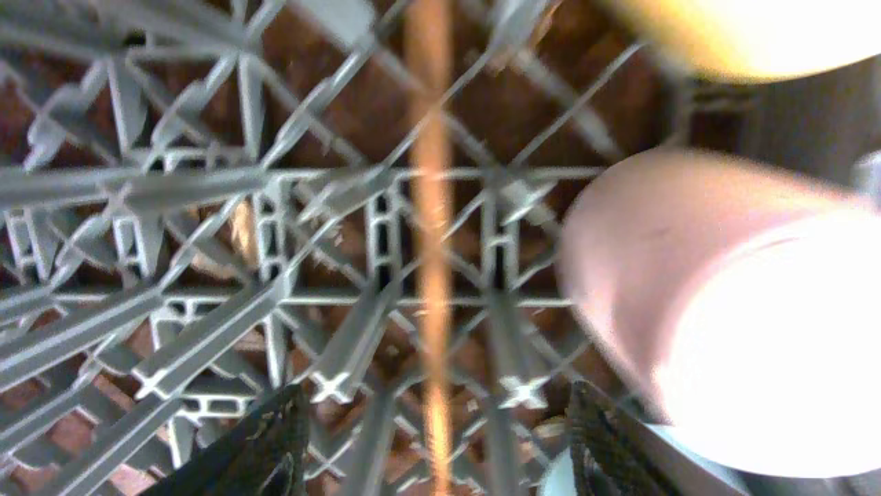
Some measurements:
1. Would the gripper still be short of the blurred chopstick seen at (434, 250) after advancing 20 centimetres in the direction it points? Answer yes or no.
No
